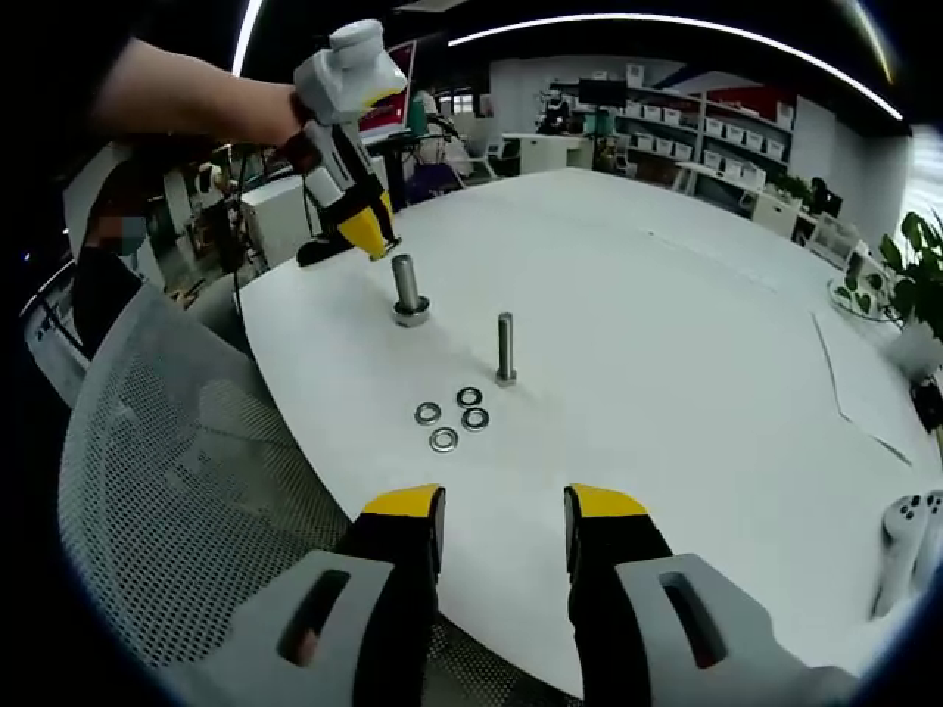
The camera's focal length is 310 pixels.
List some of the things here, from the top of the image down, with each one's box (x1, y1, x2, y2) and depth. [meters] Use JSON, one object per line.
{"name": "metal bolt", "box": [495, 312, 517, 387], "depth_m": 0.233}
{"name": "metal washer", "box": [429, 427, 458, 454], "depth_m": 0.205}

